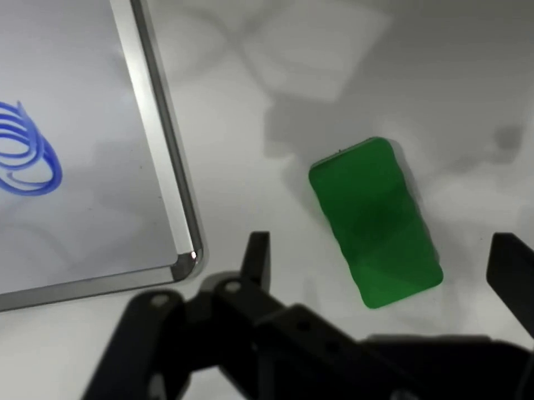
Input: teleop here, will the green duster at pixel (x=377, y=223) fit between the pads at 10cm open? Reply YES or NO.
Output: YES.
Input: How long is the green duster at pixel (x=377, y=223) in reality? Roughly is fine.
Output: Approx. 11cm.
Input: Let me know the depth of the blue scribble at pixel (x=14, y=147). Roughly is fine.
Output: Approx. 27cm.
